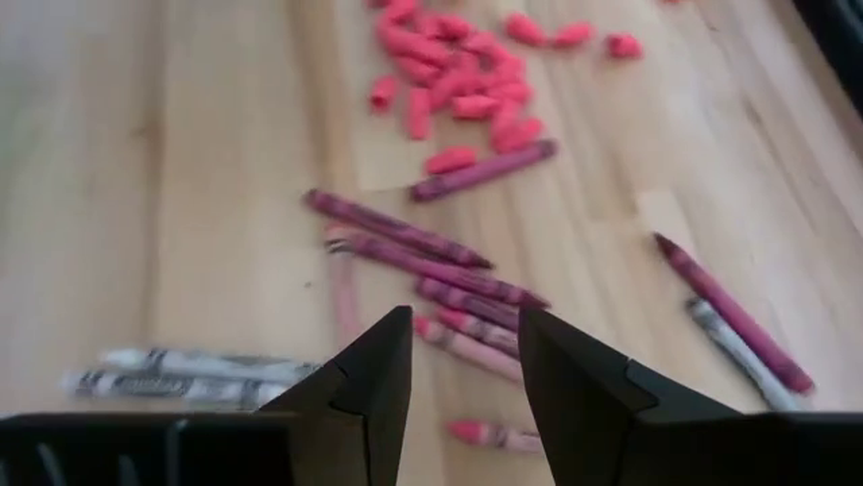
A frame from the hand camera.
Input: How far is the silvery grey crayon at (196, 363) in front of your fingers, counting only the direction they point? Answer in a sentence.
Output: Projected onto the approach axis, the distance from the fingertips to the silvery grey crayon at (196, 363) comes to 4.8 cm.
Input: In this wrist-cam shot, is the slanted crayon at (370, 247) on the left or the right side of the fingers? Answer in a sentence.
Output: The slanted crayon at (370, 247) is positioned to the gripper's left.
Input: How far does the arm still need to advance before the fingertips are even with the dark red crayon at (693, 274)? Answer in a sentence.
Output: Along the tool axis, the dark red crayon at (693, 274) sits beyond the tool tip by 9.1 cm.
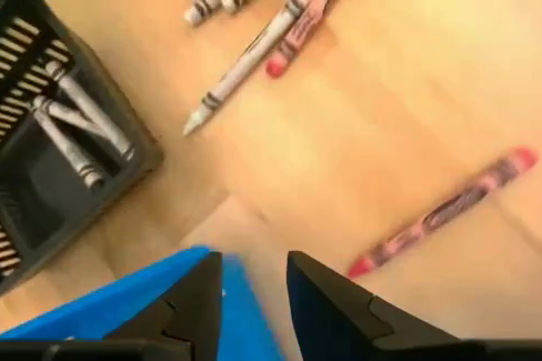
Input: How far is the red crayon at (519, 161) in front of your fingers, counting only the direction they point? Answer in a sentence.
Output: Projected onto the approach axis, the distance from the fingertips to the red crayon at (519, 161) comes to 4.9 cm.
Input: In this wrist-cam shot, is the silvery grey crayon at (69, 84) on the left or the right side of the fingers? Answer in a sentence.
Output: The silvery grey crayon at (69, 84) is positioned to the gripper's left.
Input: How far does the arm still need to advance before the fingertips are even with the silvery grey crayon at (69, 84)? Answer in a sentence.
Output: Along the tool axis, the silvery grey crayon at (69, 84) sits beyond the tool tip by 11.0 cm.
